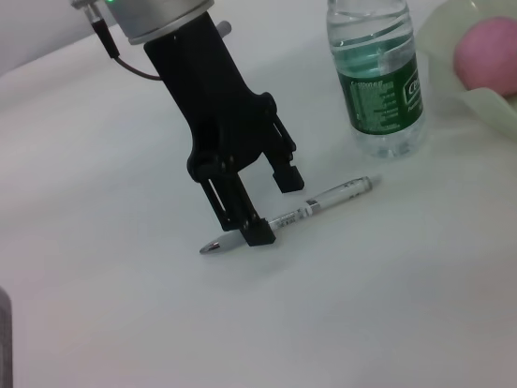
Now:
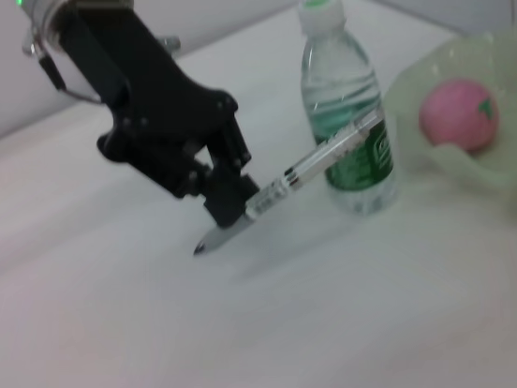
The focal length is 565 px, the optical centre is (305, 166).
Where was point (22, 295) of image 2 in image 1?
[39, 230]
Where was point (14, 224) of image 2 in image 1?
[32, 158]
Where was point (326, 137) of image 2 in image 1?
[351, 77]
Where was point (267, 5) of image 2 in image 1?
out of view
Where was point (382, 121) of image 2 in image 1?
[413, 61]
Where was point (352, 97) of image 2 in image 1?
[382, 35]
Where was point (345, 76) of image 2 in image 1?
[375, 11]
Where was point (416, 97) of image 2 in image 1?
[451, 35]
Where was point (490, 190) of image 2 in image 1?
out of view
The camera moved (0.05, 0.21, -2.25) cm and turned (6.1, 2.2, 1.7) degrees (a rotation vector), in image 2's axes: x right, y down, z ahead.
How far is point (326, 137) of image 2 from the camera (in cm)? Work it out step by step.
In image 1: (351, 77)
Lens distortion: small
Corrected for the turn = (351, 77) rotated by (-6.1, -2.2, -1.7) degrees = (327, 137)
Parallax in x = 327 - 326 = 1 px, too small to triangulate
Depth by eye ≈ 44.1 cm
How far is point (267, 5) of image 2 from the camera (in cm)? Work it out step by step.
In image 1: out of view, so can't triangulate
Depth by eye ≈ 90.4 cm
